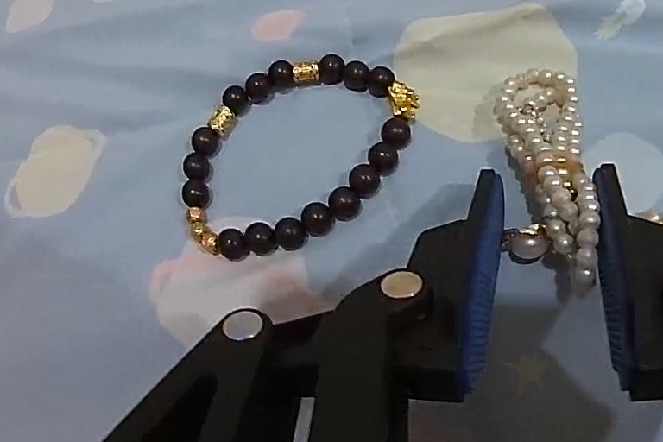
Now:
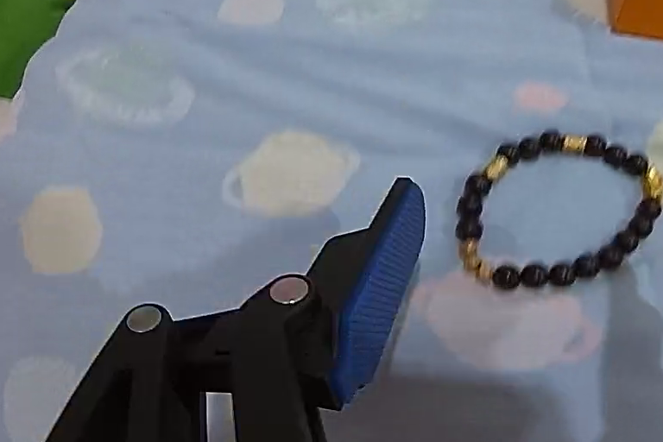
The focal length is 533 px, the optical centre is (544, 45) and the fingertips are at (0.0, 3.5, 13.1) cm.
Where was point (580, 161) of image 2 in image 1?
[320, 89]
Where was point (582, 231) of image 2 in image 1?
[320, 174]
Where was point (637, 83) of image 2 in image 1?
out of view
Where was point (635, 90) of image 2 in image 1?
out of view
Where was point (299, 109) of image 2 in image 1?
[58, 102]
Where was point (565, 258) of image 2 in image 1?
[291, 212]
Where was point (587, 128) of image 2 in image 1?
[324, 49]
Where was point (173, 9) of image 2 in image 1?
out of view
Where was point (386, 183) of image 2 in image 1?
[126, 160]
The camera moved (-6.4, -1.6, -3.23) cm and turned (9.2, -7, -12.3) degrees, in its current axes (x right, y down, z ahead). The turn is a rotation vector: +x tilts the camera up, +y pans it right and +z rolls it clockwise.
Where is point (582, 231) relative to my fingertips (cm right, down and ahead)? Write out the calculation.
Same point in image 1: (320, 174)
Lens distortion: too large to triangulate
Depth by eye ≈ 16.0 cm
Right of the camera ≈ 1.2 cm
Down from the camera ≈ 5.9 cm
From the fingertips = (right, down, depth) - fingertips = (1.2, 5.9, 16.0) - (0.0, 3.5, 13.1) = (1.2, 2.4, 2.9) cm
Would closing now pinch that exact spot? no
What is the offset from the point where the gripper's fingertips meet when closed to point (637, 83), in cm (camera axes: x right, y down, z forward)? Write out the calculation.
Same point in image 1: out of view, so can't triangulate
Depth by eye ≈ 21.2 cm
Right of the camera = (x - centre x) * depth / focal length = (637 - 544) * 21.2 / 533 = 3.7 cm
Down from the camera = (y - centre y) * depth / focal length = (83 - 45) * 21.2 / 533 = 1.5 cm
From the fingertips = (right, down, depth) - fingertips = (3.7, 1.5, 21.2) - (0.0, 3.5, 13.1) = (3.7, -2.0, 8.1) cm
Would closing now pinch that exact spot? no
